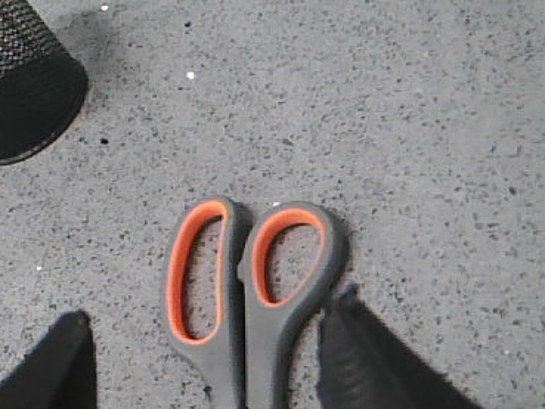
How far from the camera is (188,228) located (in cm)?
31.3

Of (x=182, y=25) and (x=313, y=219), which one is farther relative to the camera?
(x=182, y=25)

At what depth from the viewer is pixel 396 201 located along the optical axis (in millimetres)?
295

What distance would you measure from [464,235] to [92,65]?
24.3 centimetres

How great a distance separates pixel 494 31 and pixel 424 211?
93 mm

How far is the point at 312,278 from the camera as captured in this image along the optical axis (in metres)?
0.278

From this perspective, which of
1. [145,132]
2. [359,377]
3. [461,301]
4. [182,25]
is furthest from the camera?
[182,25]

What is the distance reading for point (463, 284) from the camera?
0.268m

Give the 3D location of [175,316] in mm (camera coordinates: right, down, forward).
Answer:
(-40, 45, 294)

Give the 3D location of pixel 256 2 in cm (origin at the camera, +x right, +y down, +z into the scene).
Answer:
(-0.9, -11.1, 39.3)

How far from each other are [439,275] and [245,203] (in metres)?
0.091

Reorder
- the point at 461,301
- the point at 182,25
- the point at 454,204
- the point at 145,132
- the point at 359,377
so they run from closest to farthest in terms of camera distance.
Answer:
the point at 359,377
the point at 461,301
the point at 454,204
the point at 145,132
the point at 182,25

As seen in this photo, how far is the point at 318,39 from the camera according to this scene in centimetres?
36.0

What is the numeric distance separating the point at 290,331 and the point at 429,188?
0.080m

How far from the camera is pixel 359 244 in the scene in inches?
11.48

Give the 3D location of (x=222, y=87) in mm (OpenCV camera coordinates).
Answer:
(-26, -60, 366)

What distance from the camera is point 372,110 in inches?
12.75

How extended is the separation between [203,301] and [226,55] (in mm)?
142

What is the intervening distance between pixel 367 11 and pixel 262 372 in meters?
0.188

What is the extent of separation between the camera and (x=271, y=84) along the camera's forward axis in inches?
13.98

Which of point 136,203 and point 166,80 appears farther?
point 166,80

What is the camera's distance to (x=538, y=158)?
28.3 cm
